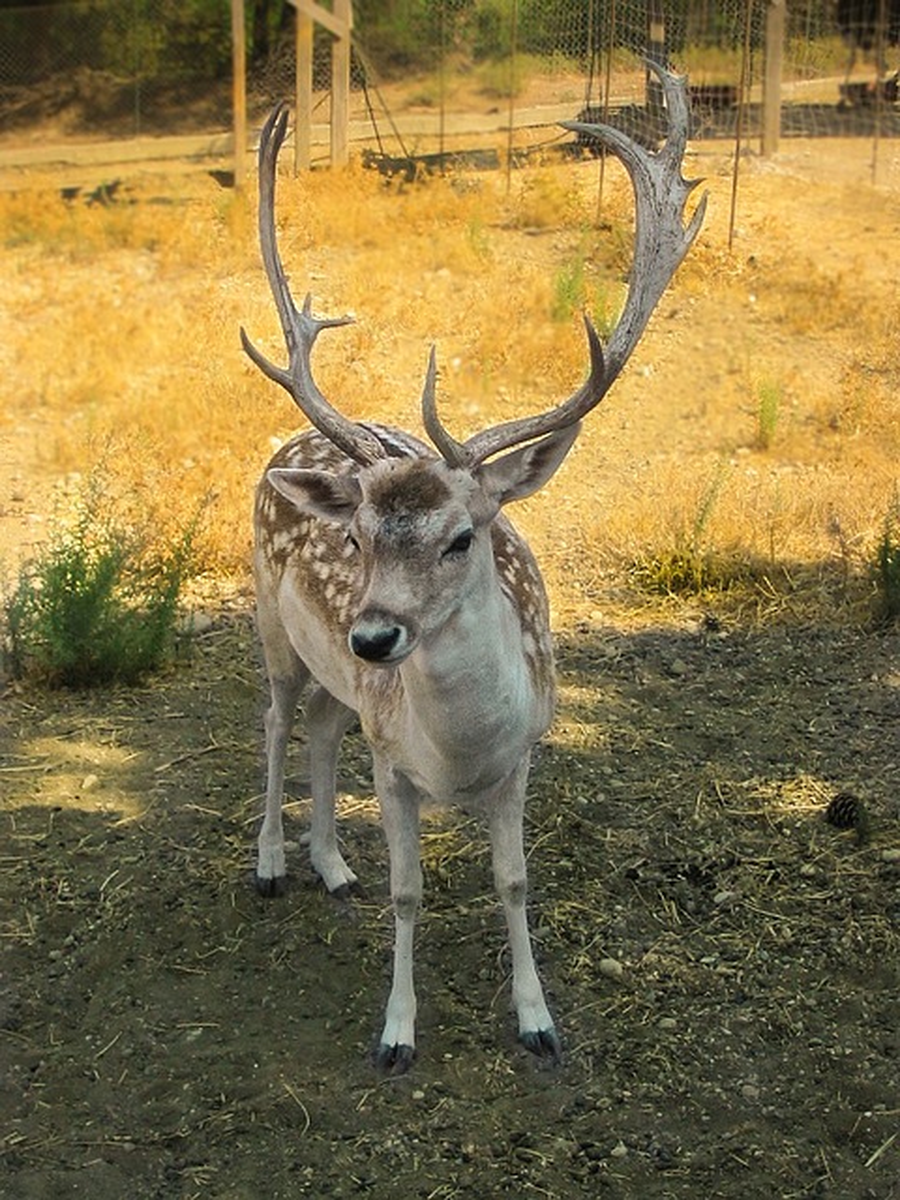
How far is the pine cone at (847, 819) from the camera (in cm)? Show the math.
Edges: (826, 808), (870, 827)
Actual size ≈ 16.0 cm
Apparent size = √((870 − 826)² + (827 − 808)²) = 48 px
Focal length ≈ 1680 px
Distance = focal length × actual size / apparent size = 1680 × 16.0 / 48 = 560.0 cm
